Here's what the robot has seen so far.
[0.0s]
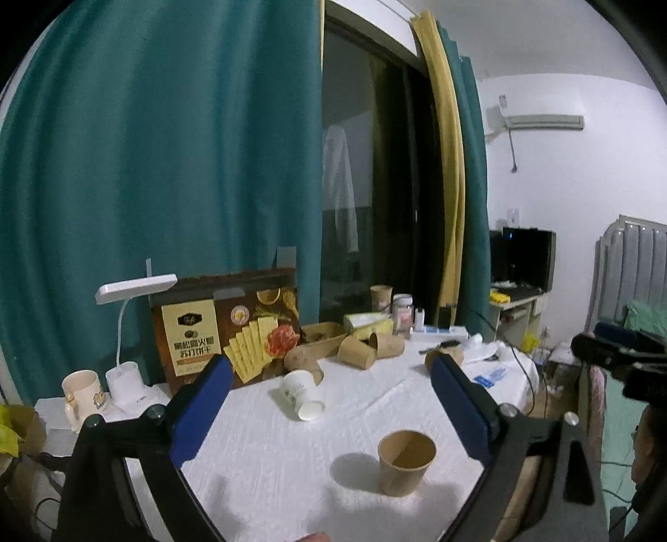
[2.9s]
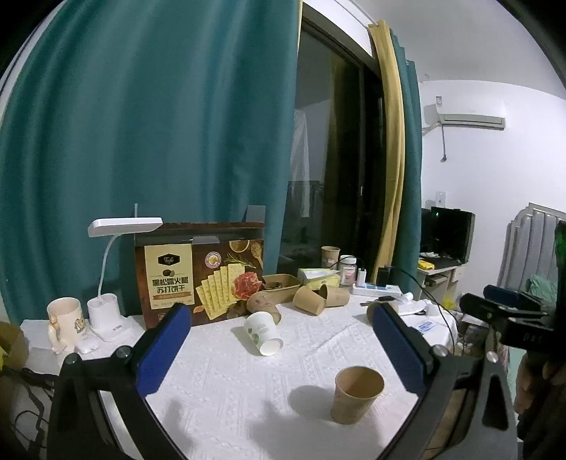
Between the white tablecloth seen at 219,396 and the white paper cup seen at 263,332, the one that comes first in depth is the white tablecloth.
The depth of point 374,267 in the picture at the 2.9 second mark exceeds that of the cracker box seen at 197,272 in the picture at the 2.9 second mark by 26.4 in.
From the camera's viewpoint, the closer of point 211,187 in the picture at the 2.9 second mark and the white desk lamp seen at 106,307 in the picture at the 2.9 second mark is the white desk lamp seen at 106,307 in the picture at the 2.9 second mark.
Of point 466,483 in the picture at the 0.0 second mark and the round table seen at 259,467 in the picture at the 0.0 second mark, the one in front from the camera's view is point 466,483 in the picture at the 0.0 second mark.
